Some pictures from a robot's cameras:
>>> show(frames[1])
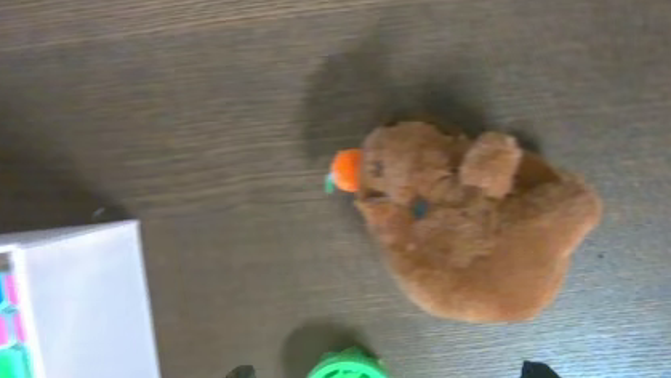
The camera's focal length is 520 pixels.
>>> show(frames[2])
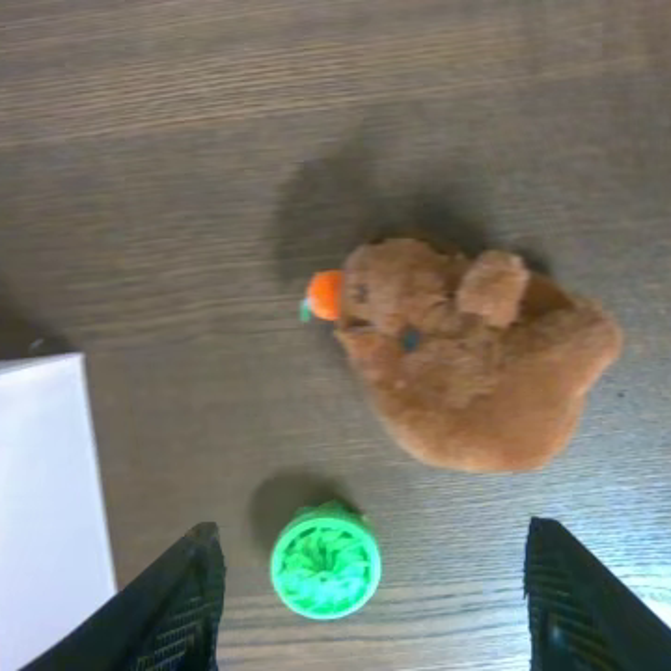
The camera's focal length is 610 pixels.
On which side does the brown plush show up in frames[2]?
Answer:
right
